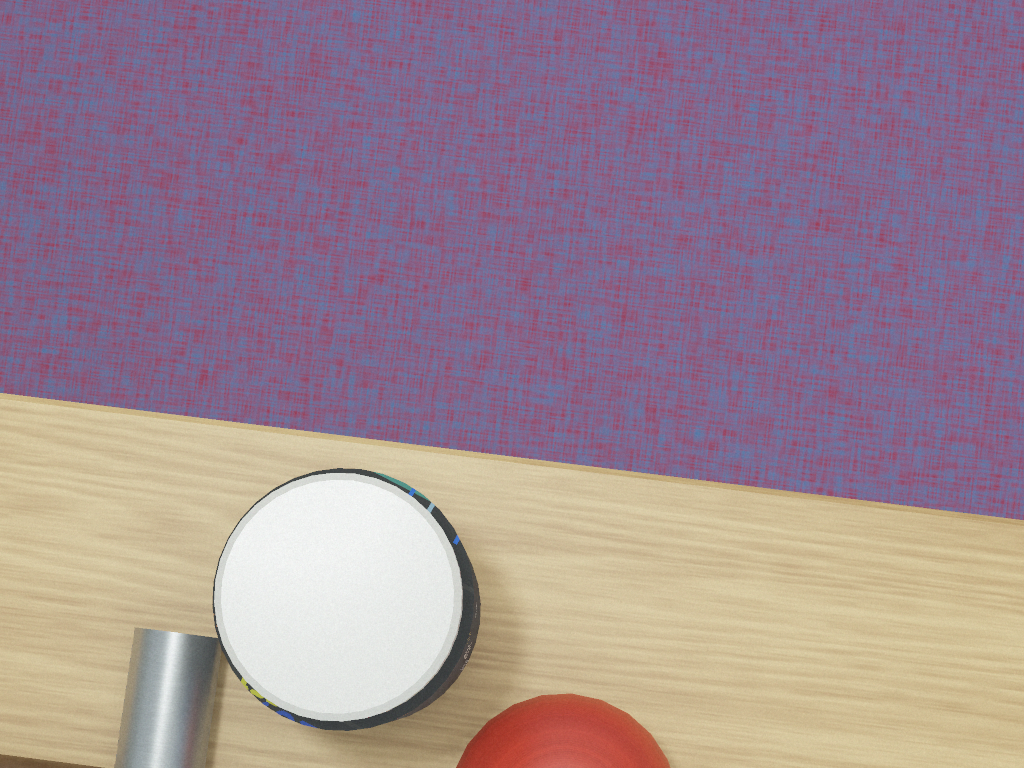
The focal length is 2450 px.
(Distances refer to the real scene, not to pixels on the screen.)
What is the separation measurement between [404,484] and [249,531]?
4.6 centimetres

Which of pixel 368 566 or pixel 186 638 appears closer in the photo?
pixel 368 566

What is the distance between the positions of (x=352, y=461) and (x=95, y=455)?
0.08 metres

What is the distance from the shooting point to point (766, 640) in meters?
0.75

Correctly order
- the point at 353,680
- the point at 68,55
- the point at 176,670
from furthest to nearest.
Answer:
1. the point at 68,55
2. the point at 176,670
3. the point at 353,680

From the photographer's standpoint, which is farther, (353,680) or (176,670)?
(176,670)

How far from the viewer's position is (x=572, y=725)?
0.69 metres

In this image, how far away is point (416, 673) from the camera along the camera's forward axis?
0.63 m

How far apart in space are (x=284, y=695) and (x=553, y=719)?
0.10 metres

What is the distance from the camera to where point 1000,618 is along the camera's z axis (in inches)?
29.51

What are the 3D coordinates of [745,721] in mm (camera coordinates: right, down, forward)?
(71, 103, 746)

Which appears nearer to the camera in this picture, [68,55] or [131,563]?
[131,563]

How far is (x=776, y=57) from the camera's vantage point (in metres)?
1.39

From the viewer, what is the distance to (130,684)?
0.73m

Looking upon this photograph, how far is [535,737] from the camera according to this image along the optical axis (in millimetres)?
692

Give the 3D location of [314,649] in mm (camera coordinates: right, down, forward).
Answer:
(-51, 68, 629)

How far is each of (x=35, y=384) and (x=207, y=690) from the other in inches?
26.57

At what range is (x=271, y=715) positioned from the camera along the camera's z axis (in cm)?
74.7

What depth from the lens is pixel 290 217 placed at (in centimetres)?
138.4

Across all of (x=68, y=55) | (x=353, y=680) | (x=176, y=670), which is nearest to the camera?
(x=353, y=680)

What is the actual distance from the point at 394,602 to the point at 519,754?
8.3cm

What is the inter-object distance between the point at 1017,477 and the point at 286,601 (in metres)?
0.81

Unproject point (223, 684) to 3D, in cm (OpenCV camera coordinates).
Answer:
(-8.8, 9.2, 74.8)
